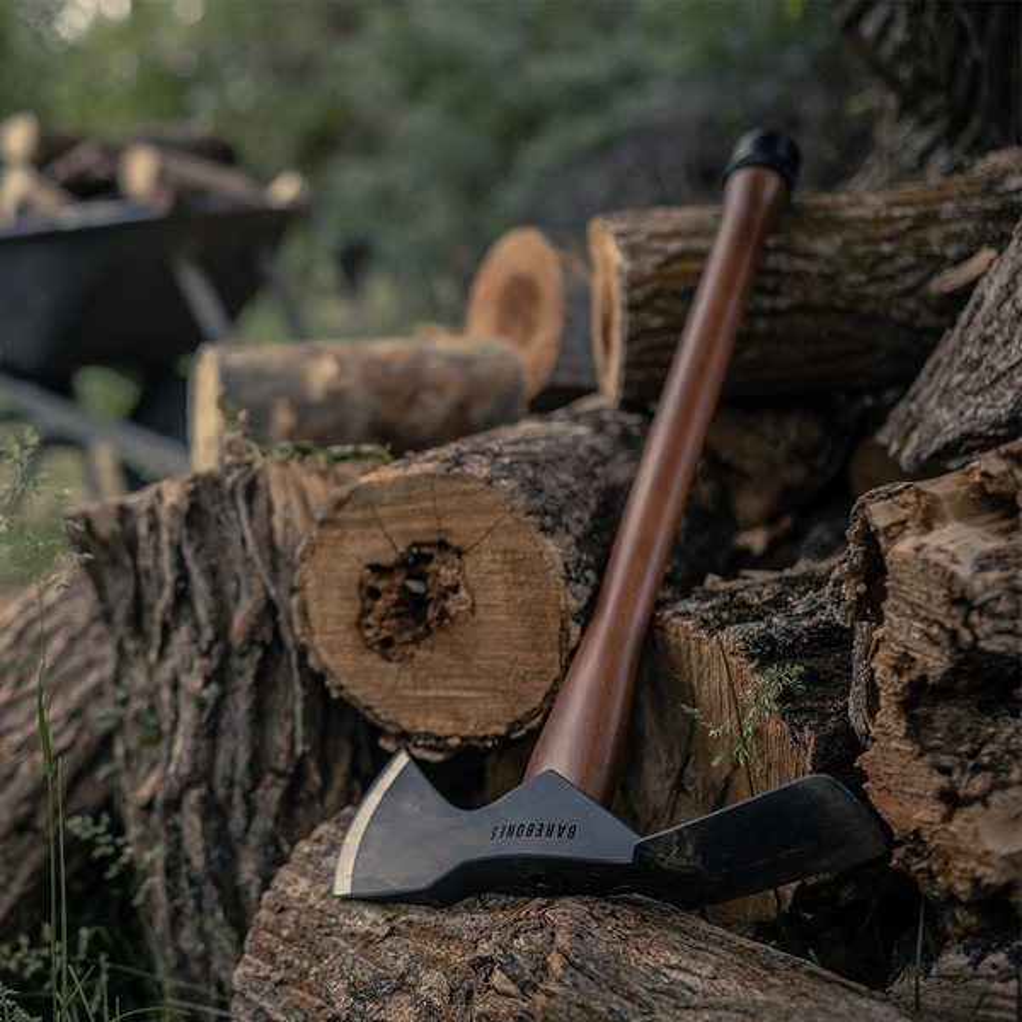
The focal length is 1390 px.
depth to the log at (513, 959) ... 617 mm
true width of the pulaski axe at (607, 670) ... 233 mm
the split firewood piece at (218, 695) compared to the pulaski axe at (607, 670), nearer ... The pulaski axe
